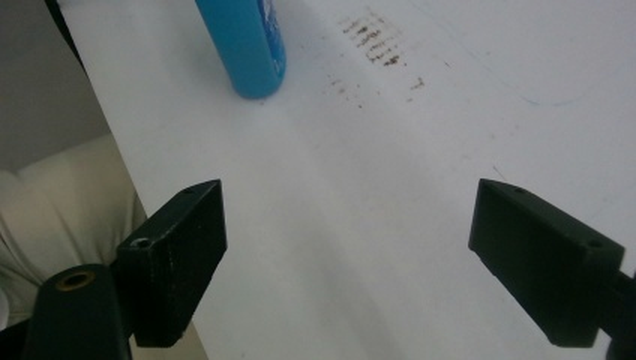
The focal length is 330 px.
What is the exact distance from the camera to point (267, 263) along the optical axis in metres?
0.225

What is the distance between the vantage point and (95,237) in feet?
1.332

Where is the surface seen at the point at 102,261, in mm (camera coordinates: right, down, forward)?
(-281, 107, 425)

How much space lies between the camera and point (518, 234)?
8.2 cm

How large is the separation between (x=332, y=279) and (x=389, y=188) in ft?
0.256

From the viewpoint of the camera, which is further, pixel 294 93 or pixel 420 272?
pixel 294 93

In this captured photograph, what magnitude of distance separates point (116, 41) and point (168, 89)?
0.293 ft

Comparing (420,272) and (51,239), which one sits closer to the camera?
(420,272)

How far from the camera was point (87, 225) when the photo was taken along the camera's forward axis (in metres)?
0.398

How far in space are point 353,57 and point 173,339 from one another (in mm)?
271

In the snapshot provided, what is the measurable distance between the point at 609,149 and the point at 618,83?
0.215 feet

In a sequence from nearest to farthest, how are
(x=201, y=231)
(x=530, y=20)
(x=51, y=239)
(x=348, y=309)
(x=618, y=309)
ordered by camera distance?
(x=618, y=309)
(x=201, y=231)
(x=348, y=309)
(x=530, y=20)
(x=51, y=239)

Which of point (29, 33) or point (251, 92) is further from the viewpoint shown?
point (29, 33)

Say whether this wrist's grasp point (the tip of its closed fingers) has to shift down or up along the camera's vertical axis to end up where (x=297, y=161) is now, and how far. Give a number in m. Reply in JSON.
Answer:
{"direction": "up", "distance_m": 0.023}

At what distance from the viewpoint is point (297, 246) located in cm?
22.9

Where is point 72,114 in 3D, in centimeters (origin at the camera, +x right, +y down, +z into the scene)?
(-83.6, -22.6, 110.6)

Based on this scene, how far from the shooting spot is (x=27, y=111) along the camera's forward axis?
1.119 metres

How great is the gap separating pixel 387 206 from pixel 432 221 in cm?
3.3

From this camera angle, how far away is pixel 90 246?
15.95 inches

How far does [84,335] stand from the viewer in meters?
0.049

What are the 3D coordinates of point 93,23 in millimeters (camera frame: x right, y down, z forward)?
(-227, -161, 329)

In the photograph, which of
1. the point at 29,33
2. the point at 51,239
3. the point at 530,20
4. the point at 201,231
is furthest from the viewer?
the point at 29,33

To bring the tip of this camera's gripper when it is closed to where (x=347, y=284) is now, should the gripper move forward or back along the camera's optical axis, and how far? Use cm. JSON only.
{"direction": "forward", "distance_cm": 10.5}

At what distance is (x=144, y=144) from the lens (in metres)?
0.268

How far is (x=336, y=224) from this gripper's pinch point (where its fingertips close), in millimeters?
123

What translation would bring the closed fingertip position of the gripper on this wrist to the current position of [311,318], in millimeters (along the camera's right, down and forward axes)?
(-13, 81, 98)

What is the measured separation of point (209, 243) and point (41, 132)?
4.429ft
